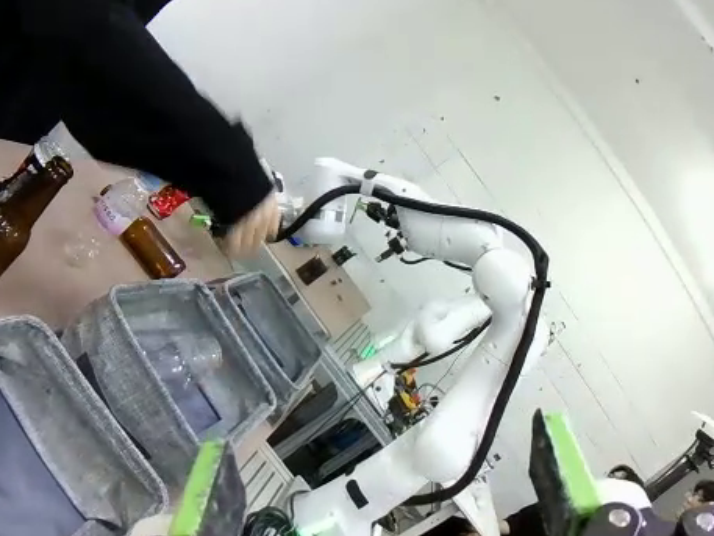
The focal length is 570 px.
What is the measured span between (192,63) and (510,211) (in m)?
1.991

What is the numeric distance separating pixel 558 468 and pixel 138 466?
0.452m

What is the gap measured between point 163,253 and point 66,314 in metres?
0.283

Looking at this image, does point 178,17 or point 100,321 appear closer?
point 100,321

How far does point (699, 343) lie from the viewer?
3.145 meters

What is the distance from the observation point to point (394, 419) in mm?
2123

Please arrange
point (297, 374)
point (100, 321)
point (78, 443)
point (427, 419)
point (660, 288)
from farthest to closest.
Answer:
1. point (660, 288)
2. point (297, 374)
3. point (427, 419)
4. point (100, 321)
5. point (78, 443)

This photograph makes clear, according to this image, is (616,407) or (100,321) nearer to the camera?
(100,321)

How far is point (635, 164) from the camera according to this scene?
2944 millimetres

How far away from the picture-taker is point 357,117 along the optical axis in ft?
11.282

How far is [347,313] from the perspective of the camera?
2.453 meters

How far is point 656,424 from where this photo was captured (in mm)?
3220

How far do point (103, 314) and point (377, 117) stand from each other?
120.43 inches

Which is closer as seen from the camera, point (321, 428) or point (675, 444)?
point (321, 428)

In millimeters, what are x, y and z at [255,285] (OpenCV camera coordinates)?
(-212, 35, 1171)

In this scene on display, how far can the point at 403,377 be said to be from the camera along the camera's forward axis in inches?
104.78

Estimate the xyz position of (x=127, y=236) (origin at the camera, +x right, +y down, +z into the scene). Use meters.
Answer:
(-0.380, -0.054, 0.885)

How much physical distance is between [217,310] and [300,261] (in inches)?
59.12

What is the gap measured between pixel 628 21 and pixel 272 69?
1839mm

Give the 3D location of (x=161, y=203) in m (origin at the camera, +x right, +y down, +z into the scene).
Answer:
(-0.386, -0.129, 1.073)

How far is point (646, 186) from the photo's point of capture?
2983 mm

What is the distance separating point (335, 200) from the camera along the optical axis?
1126 mm

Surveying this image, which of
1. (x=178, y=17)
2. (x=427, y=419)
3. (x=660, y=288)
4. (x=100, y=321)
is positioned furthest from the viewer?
(x=660, y=288)
